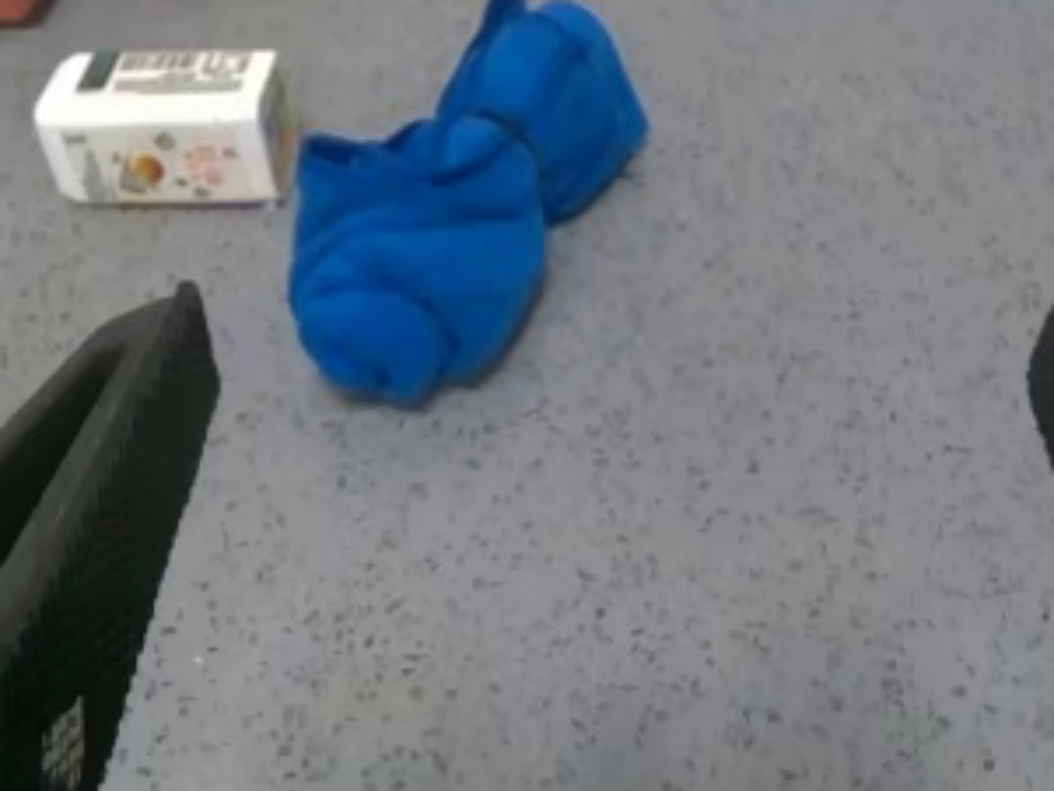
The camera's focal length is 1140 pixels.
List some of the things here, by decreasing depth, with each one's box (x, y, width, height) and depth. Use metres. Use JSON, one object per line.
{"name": "white eraser", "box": [35, 49, 263, 157], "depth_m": 0.379}
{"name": "blue cloth", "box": [291, 119, 255, 287], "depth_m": 0.319}

